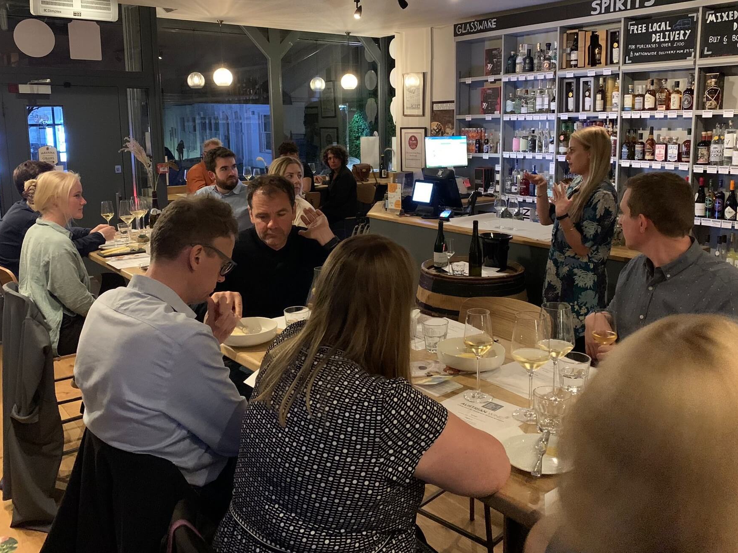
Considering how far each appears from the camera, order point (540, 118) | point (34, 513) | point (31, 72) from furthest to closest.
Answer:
point (540, 118) → point (31, 72) → point (34, 513)

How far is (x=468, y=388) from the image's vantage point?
6.79ft

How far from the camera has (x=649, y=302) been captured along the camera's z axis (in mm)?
2527

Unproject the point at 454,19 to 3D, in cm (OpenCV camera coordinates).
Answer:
(105, -317, 812)

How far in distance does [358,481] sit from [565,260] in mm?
2922

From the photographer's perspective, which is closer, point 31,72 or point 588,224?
point 588,224

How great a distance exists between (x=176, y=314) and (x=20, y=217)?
327cm

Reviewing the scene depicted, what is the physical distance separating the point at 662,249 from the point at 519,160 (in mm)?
5602

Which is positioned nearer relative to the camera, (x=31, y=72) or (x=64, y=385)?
(x=64, y=385)

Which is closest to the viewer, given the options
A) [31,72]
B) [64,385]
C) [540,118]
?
[64,385]

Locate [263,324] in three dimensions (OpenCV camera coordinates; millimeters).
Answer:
(-440, 202, 2745)

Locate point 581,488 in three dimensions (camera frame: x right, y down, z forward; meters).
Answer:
(0.27, 0.27, 0.85)

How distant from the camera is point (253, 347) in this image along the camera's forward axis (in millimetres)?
2536

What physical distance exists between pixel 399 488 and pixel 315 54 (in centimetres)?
1039

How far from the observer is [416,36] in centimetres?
885

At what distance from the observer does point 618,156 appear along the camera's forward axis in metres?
6.38

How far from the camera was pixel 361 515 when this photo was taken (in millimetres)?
1351

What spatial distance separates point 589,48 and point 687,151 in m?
1.54

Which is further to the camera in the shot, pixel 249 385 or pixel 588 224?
pixel 588 224

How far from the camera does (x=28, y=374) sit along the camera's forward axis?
2691mm

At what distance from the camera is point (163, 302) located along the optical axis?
72.2 inches

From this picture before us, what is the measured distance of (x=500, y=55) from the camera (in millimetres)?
7632

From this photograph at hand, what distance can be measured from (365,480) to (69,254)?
2777mm
